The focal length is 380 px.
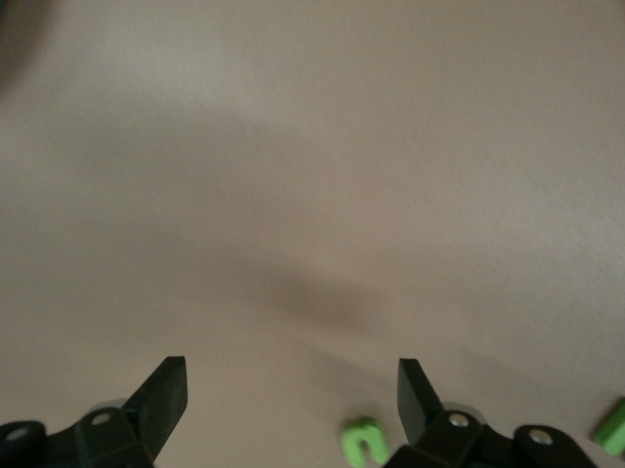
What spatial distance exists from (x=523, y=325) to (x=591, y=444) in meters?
0.077

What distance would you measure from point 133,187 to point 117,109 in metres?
0.045

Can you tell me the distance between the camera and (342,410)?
22.3 centimetres

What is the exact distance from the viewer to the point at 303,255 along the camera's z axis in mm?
212

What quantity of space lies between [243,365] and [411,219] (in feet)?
0.427

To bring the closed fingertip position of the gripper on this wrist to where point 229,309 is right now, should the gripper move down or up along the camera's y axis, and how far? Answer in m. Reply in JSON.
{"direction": "up", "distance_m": 0.020}

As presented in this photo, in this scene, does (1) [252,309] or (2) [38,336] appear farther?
(2) [38,336]

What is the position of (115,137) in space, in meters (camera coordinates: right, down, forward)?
(-0.115, -0.058, 0.217)

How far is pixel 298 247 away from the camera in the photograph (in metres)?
0.211

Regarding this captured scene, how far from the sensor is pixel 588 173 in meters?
0.186

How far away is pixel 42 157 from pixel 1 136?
2.9 cm

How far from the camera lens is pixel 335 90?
196 mm

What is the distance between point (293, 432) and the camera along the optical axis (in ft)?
0.751

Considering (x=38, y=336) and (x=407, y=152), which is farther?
(x=38, y=336)

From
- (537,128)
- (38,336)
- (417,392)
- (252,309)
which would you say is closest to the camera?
(417,392)

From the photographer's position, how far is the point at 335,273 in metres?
0.211

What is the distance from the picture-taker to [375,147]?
0.649 feet

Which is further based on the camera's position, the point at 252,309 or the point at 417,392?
the point at 252,309

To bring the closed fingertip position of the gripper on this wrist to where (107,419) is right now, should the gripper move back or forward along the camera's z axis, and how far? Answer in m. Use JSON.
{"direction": "back", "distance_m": 0.059}

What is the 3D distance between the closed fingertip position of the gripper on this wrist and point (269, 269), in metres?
0.070

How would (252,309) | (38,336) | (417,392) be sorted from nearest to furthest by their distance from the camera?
(417,392)
(252,309)
(38,336)

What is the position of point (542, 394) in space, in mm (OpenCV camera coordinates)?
(124, 86, 205)

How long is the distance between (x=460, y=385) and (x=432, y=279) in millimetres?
63

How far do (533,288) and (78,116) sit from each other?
271mm

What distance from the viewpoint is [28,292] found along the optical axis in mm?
240

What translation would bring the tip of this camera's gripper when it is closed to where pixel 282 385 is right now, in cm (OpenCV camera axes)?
(-0.9, 2.6, 6.1)

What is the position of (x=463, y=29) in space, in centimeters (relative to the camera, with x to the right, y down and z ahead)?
(7.2, -10.2, 18.4)
